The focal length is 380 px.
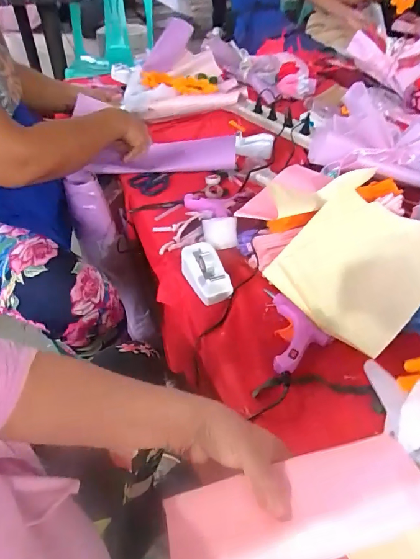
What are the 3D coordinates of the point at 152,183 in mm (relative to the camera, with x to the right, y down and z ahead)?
(-123, -207, 806)

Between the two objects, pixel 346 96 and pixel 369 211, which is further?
pixel 346 96

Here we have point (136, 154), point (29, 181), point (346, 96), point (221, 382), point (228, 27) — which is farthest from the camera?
point (228, 27)

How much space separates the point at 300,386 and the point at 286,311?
114 millimetres

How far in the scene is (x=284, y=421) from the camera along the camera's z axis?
0.448 meters

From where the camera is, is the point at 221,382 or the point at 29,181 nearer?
the point at 221,382

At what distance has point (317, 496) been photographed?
278 millimetres

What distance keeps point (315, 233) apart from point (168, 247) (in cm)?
24.8

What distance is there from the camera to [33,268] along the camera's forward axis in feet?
2.060

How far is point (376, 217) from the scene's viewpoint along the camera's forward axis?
637 millimetres

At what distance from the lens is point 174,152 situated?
836mm

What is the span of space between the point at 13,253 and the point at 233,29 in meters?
1.624

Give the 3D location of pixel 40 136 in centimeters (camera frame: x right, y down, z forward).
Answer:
(-26.8, -22.7, 59.0)

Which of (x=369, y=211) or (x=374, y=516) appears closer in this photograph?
(x=374, y=516)

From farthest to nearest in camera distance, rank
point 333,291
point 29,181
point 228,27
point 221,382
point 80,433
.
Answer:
point 228,27, point 29,181, point 333,291, point 221,382, point 80,433

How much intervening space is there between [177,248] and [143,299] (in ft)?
0.954

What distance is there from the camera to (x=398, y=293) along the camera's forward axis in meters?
0.511

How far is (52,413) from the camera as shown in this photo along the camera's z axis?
1.096 feet

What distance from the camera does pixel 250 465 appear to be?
1.009ft

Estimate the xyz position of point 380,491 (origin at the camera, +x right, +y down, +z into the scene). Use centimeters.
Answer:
(11.9, 14.8, 26.7)

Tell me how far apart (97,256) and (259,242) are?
1.317ft

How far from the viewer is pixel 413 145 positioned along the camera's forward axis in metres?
0.764

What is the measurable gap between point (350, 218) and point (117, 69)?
1039mm
